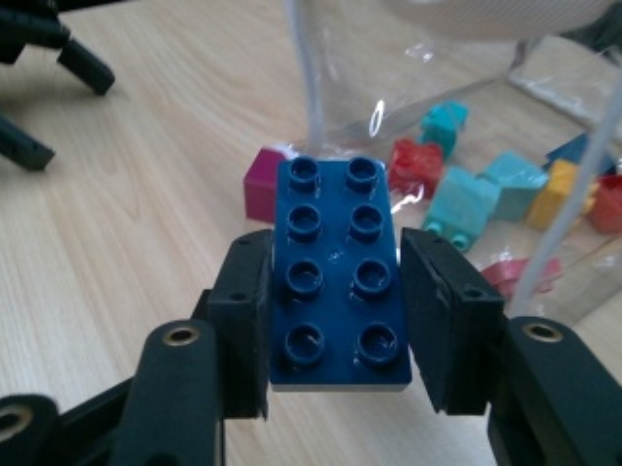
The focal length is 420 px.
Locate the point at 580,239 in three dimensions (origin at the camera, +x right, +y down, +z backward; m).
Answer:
(0.166, 0.004, -0.262)

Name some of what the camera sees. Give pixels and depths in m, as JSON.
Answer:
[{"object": "dark blue studded brick", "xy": [337, 266], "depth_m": 0.099}, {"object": "magenta brick", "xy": [263, 183], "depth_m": 0.234}]

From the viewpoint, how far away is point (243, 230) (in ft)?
0.83

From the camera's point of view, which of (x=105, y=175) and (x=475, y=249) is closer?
(x=475, y=249)

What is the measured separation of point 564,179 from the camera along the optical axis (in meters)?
0.25

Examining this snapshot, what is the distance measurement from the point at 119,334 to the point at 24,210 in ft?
0.37

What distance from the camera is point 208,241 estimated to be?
24.4cm

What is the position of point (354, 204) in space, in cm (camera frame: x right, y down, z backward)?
(1.2, -0.8, -11.7)

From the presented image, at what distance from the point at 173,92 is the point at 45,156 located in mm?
121

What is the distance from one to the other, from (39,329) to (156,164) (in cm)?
12.9

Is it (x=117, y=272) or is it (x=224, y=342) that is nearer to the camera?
(x=224, y=342)

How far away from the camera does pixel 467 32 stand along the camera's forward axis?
0.15m

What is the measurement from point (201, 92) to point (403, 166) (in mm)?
185

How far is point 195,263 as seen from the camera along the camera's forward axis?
0.23 m

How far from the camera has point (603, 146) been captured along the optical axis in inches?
4.93

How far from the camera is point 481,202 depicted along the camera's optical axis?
23.3cm

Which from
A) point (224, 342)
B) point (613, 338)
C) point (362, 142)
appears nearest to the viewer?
point (224, 342)

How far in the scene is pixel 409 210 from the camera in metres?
0.27
